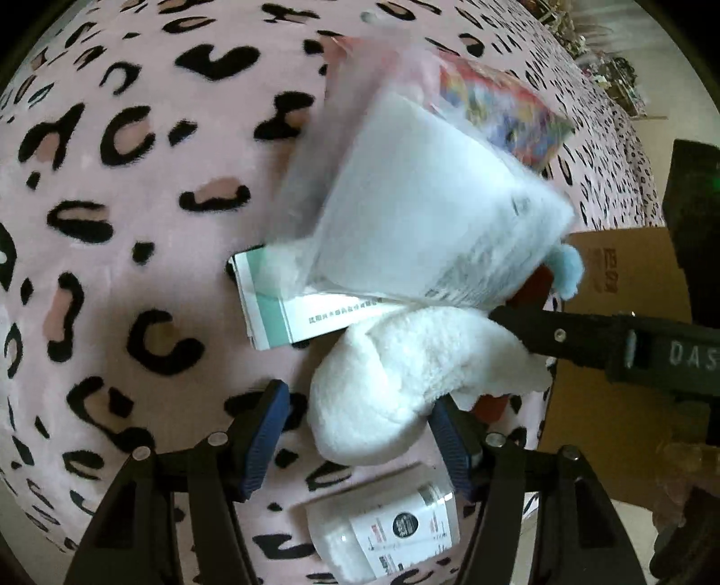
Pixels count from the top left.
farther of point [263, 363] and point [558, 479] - Point [263, 363]
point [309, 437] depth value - 0.135 m
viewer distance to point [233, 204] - 0.114 m
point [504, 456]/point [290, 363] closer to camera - Point [504, 456]
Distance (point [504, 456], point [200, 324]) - 0.131 m
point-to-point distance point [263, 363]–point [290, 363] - 0.014 m
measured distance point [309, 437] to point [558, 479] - 0.120 m
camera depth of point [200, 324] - 0.113 m
